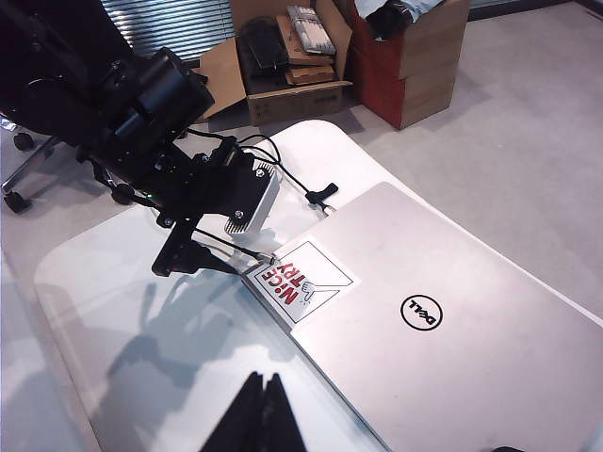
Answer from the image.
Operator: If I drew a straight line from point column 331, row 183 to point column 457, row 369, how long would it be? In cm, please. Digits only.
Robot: 29.5
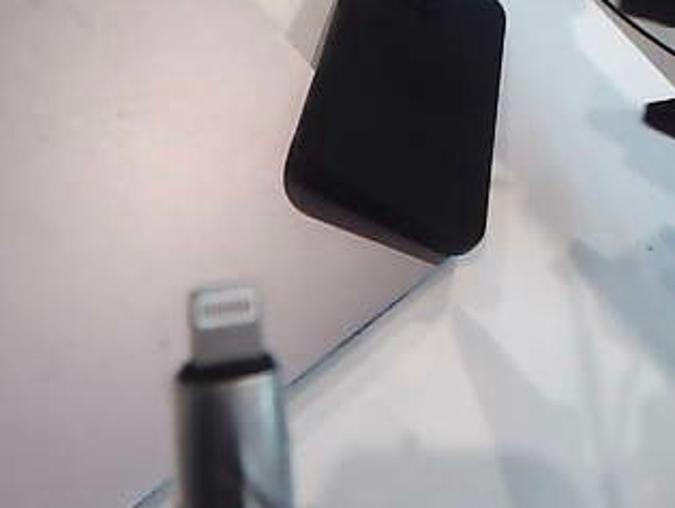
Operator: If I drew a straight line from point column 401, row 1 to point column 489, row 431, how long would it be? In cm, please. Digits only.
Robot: 18.8
